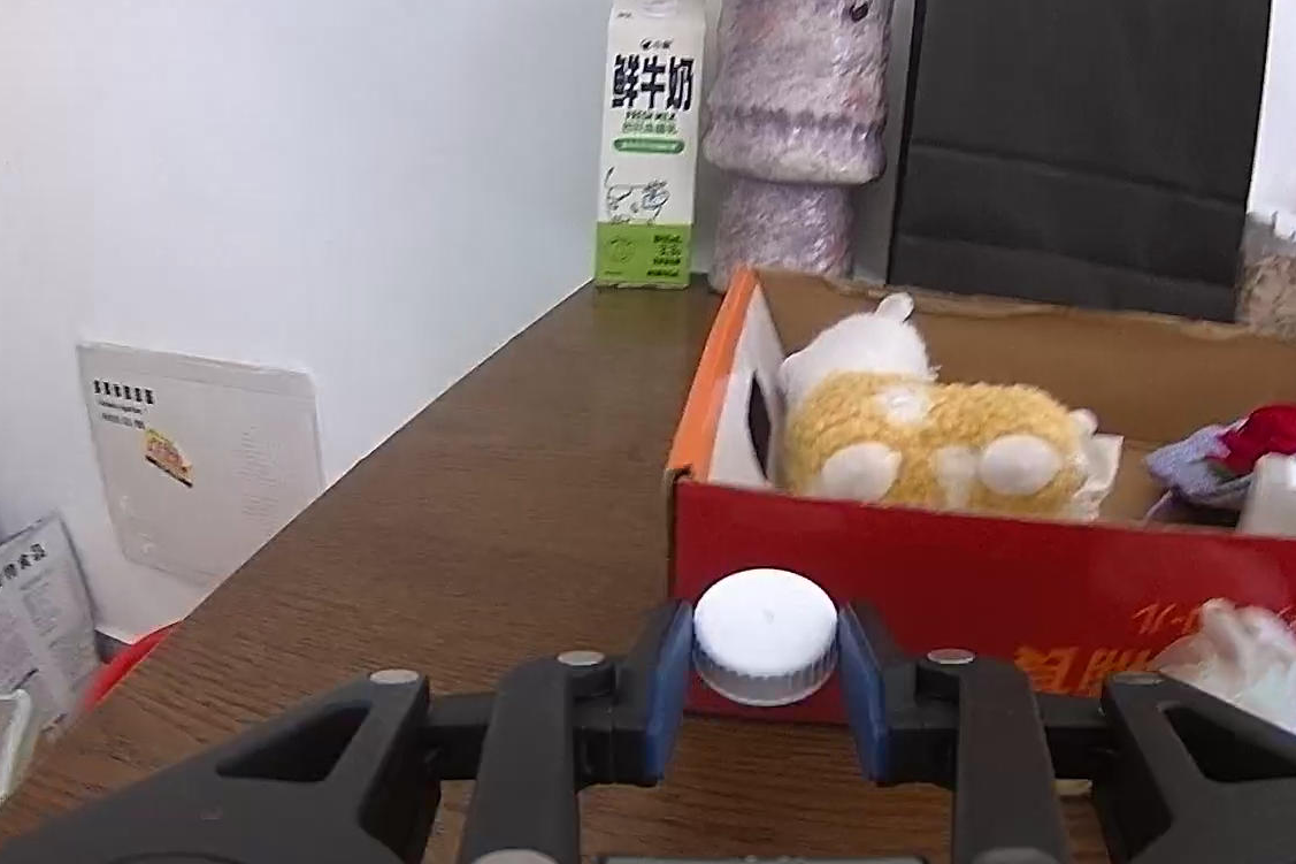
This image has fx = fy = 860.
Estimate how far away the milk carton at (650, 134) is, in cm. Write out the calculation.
Actual size ≈ 6.8 cm
Endpoints: (603, 131), (697, 137)
Size in the image = √((697 - 603)² + (137 - 131)²) = 94 px
Depth = focal length · actual size / size in the image = 860 · 6.8 / 94 = 62.2 cm
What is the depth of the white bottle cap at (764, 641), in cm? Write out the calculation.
Actual size ≈ 2.3 cm
Endpoints: (763, 706), (767, 569)
Size in the image = √((767 - 763)² + (706 - 569)²) = 137 px
Depth = focal length · actual size / size in the image = 860 · 2.3 / 137 = 14.4 cm
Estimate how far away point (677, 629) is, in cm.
12.1
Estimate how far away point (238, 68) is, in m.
0.701
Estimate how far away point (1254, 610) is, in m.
0.180
